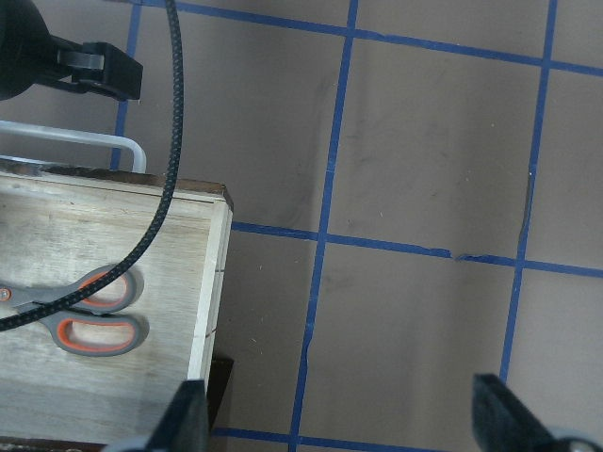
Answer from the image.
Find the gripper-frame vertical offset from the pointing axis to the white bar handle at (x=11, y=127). 11.9 cm up.
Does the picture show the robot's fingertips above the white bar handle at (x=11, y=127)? No.
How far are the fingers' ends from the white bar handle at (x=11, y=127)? 34.7 cm.
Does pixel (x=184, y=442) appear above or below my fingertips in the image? Below.
